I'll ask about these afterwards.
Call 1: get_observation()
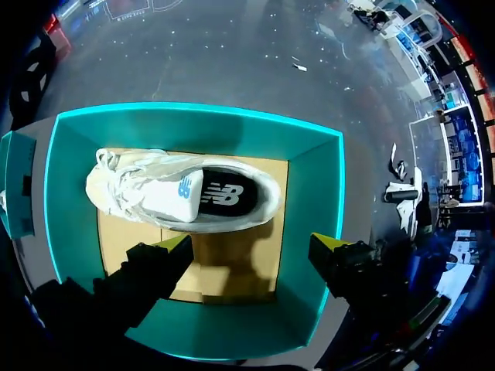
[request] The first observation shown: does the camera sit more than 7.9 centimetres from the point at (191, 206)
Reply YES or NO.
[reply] YES
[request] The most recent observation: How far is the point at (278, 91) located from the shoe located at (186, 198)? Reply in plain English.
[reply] Estimated: 27.9 centimetres.
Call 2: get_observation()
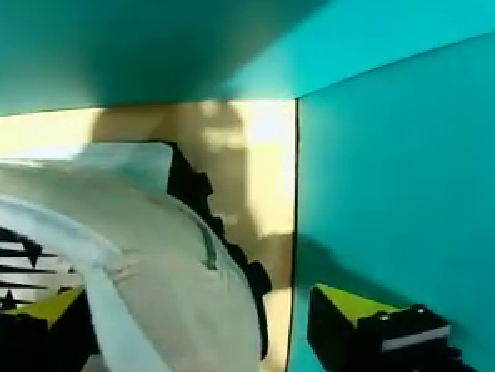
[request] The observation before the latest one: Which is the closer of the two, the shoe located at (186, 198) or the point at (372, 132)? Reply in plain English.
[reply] The shoe located at (186, 198).
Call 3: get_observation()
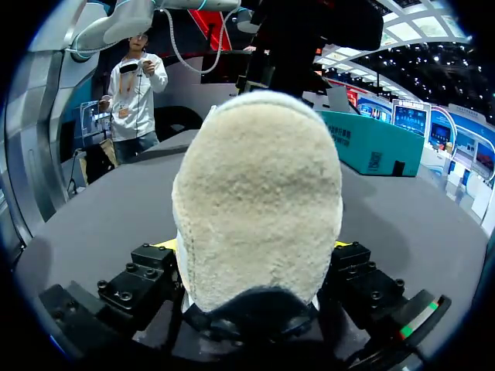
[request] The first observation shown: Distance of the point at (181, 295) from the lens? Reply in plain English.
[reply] 22.4 centimetres from the camera.
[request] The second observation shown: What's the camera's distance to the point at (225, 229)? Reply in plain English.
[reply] 16.4 centimetres or so.
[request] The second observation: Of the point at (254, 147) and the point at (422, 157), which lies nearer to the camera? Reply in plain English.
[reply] That would be the point at (422, 157).
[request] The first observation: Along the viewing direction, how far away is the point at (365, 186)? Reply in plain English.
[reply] Maybe 34.0 centimetres.
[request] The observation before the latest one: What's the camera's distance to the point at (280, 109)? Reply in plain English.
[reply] The depth is 16.5 centimetres.
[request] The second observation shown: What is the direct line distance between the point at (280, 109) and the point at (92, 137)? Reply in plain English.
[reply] Best guess: 8.7 centimetres.
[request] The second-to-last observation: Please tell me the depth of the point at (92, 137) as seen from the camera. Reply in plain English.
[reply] Approximately 14.0 centimetres.
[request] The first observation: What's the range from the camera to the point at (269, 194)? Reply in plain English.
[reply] It's about 15.0 centimetres away.
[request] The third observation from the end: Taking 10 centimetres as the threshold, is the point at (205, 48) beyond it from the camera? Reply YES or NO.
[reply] YES
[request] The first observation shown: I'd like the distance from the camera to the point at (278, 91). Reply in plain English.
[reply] The point at (278, 91) sits about 30.5 centimetres away.
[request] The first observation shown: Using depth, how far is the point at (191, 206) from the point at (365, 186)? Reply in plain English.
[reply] Just about 39.3 centimetres.
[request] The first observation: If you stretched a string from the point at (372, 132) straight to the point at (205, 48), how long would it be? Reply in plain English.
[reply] approx 188.5 centimetres
